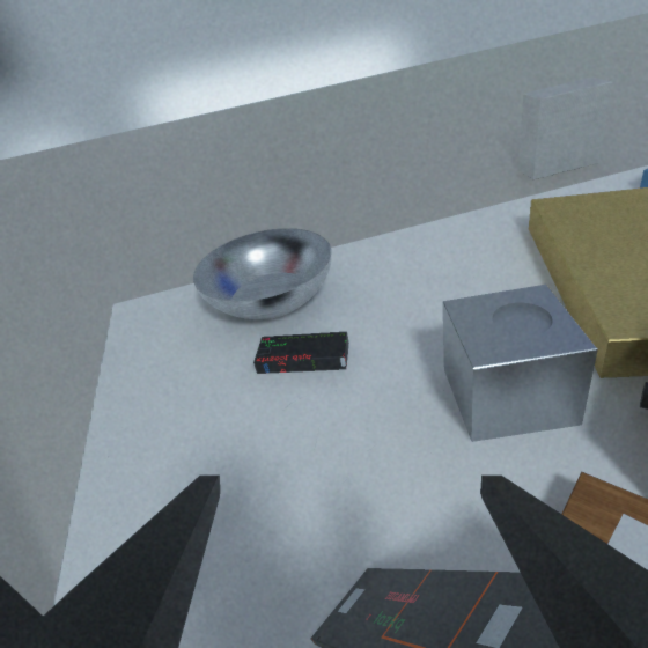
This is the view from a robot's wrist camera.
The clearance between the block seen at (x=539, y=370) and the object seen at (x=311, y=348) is 7.1 cm.
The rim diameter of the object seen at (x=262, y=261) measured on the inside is 12.2 cm.
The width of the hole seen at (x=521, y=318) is 3.3 cm.
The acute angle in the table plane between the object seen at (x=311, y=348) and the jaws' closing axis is 7 deg.
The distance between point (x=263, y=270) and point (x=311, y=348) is 14.8 cm.
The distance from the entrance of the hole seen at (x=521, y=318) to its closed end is 0.3 cm.
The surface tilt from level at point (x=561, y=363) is 90 deg.
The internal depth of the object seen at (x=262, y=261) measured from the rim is 3.6 cm.
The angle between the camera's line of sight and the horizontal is 36 deg.
